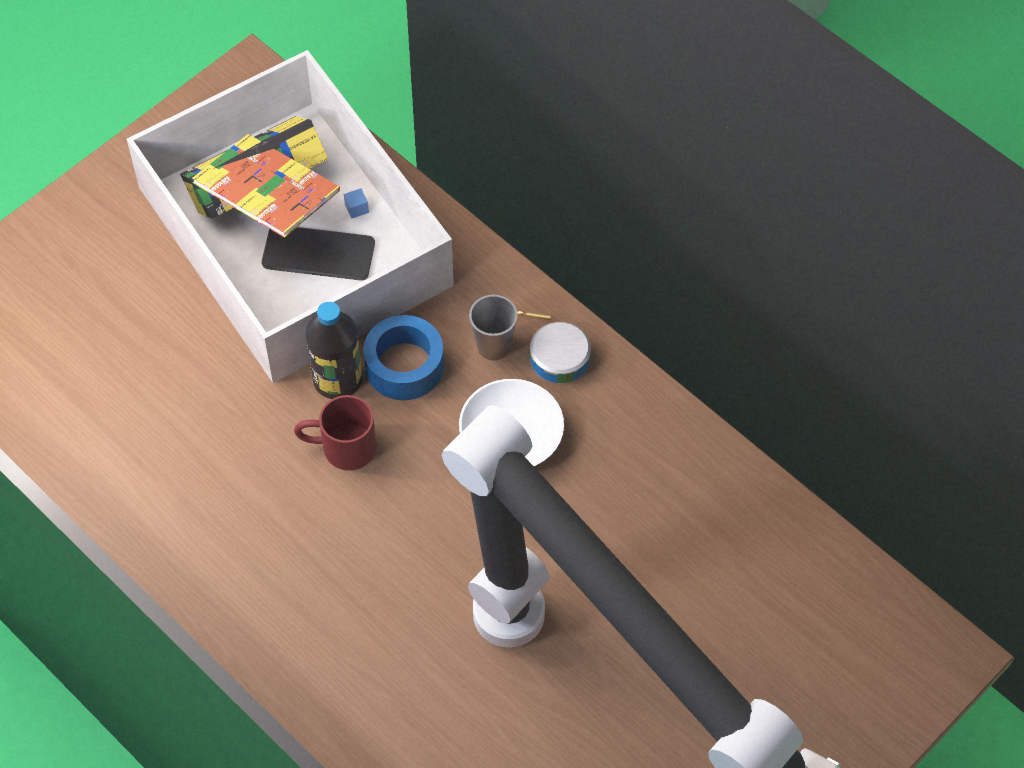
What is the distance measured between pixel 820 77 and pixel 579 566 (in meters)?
0.846

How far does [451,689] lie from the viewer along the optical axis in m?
2.749

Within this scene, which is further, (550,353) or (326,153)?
(326,153)

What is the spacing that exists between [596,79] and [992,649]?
1.092 m

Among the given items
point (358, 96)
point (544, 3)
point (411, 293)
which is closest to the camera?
point (411, 293)

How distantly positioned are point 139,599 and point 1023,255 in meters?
1.221

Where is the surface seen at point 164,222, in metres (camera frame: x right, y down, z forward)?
(-0.509, -0.237, 3.106)

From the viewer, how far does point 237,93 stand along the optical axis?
10.168ft

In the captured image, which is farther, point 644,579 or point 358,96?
point 358,96

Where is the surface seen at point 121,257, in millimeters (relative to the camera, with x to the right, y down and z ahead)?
(-568, -184, 3086)

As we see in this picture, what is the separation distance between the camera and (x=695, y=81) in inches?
121.63

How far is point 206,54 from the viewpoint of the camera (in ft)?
14.236

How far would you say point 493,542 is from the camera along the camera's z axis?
2575 millimetres

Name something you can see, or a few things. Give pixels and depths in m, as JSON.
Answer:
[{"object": "can", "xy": [560, 352], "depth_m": 2.965}, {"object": "bottle", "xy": [333, 352], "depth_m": 2.858}]

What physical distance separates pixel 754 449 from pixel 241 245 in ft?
2.635

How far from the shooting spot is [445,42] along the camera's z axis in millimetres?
3594

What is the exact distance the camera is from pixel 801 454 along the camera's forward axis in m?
3.609

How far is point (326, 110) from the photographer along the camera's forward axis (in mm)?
3171
